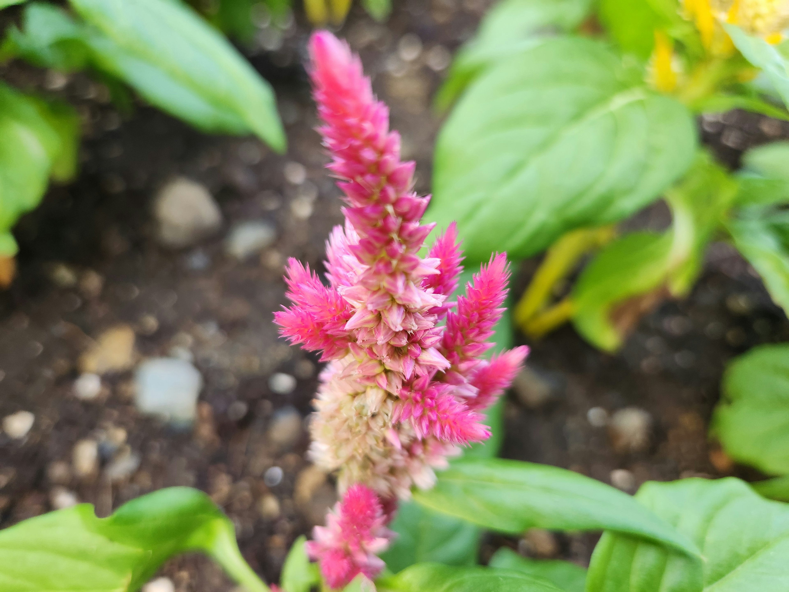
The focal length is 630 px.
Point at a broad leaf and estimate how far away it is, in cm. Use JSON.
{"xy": [541, 501], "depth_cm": 13.1}
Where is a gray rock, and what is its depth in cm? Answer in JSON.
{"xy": [168, 389], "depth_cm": 20.0}
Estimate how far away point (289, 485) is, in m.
0.199
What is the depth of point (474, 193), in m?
0.161
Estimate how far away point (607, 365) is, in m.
0.243
